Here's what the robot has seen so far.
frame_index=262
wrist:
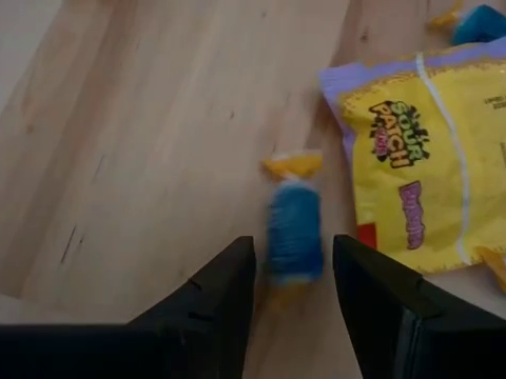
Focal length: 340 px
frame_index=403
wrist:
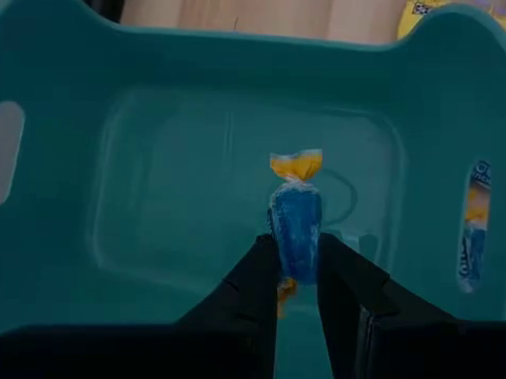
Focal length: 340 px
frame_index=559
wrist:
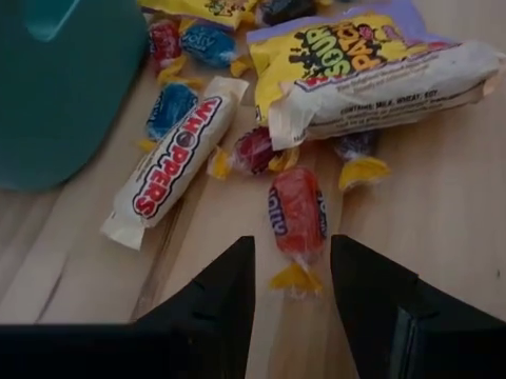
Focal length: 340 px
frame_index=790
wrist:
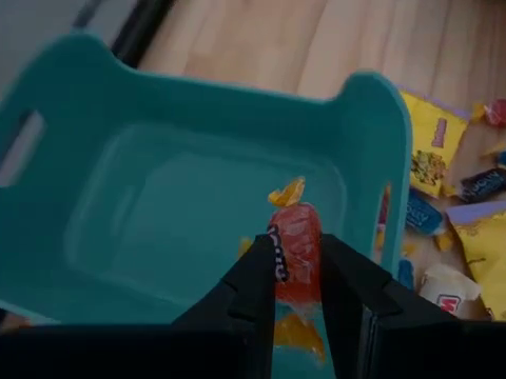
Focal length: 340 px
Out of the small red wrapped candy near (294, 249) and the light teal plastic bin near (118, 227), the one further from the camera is the light teal plastic bin.
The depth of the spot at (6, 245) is 18 centimeters.
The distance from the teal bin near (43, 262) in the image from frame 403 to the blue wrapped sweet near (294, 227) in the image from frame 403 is 14 centimeters.
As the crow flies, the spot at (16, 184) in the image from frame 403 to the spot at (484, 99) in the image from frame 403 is 20 centimeters.
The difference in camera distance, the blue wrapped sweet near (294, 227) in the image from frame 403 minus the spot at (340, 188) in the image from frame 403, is -8 centimeters.
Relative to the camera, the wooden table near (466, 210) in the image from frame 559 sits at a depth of 11 centimeters.
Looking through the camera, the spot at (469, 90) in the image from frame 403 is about 12 centimeters away.
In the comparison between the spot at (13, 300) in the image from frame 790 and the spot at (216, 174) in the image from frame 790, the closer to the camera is the spot at (13, 300) in the image from frame 790.
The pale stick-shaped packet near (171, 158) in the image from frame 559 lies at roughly 13 centimeters from the camera.
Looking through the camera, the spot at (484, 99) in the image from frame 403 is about 12 centimeters away.
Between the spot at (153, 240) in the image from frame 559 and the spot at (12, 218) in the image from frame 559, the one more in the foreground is the spot at (153, 240) in the image from frame 559.
